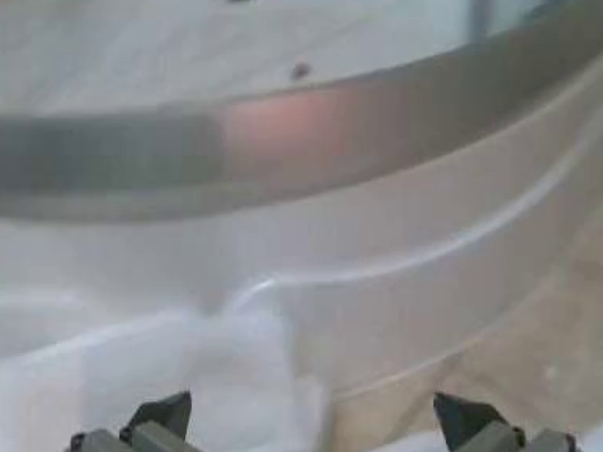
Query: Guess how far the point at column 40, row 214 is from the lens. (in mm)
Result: roughly 314mm
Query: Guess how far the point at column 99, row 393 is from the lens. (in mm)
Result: roughly 324mm
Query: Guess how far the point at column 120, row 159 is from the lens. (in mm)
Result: roughly 301mm
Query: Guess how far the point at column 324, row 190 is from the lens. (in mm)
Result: roughly 319mm
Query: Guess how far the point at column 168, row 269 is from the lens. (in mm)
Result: roughly 320mm
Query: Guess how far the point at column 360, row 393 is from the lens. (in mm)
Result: roughly 376mm
